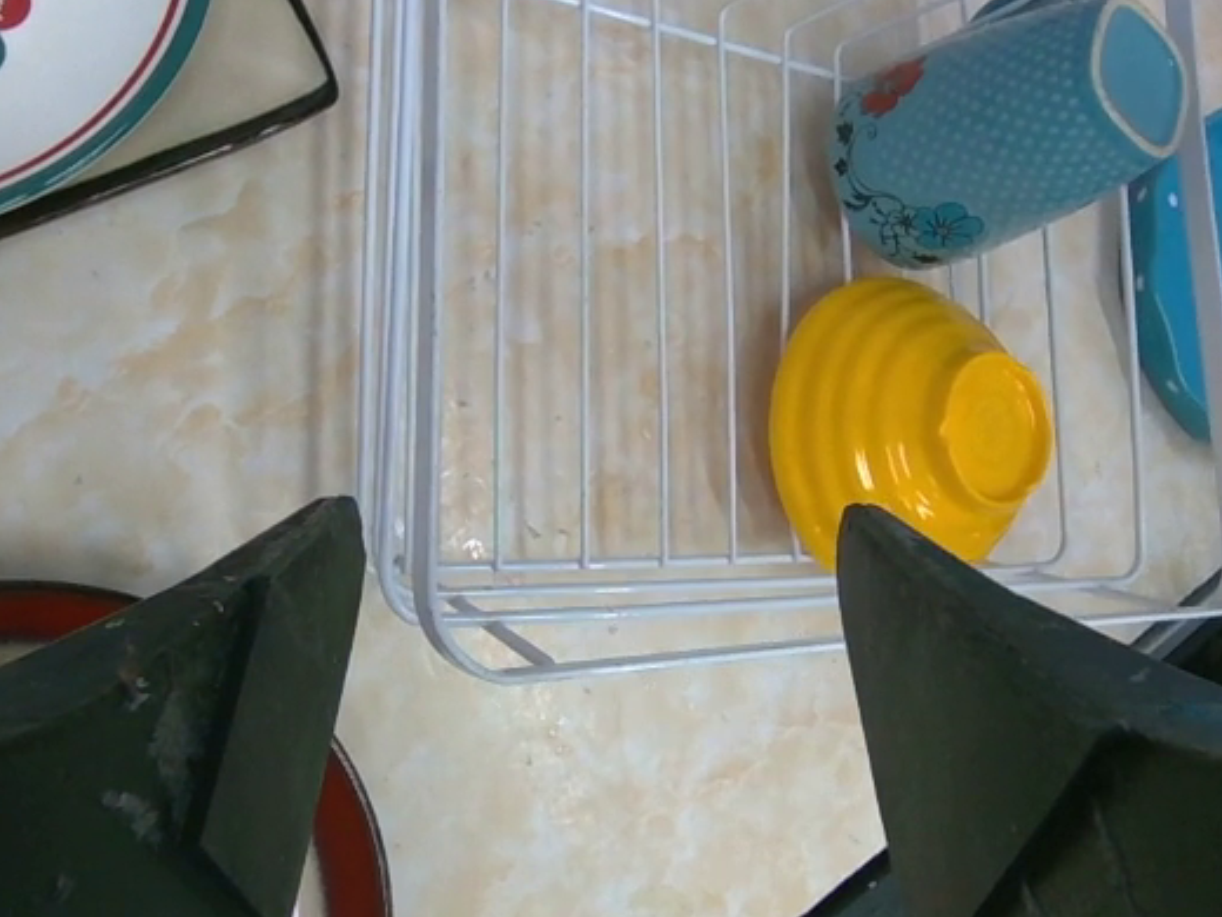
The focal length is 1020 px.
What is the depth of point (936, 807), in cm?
10.5
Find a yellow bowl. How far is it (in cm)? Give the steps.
Pixel: (910, 422)
Endpoints: (772, 426), (1049, 413)
Size in pixels = √((1049 − 772)² + (426 − 413)²) = 277 px
Actual size ≈ 10.1 cm
Distance = focal length × actual size ÷ size in pixels = 1020 × 10.1 ÷ 277 = 37.2 cm
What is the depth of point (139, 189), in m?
0.296
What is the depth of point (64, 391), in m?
0.280
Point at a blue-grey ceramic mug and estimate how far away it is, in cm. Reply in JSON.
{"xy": [1028, 116], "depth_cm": 33.1}
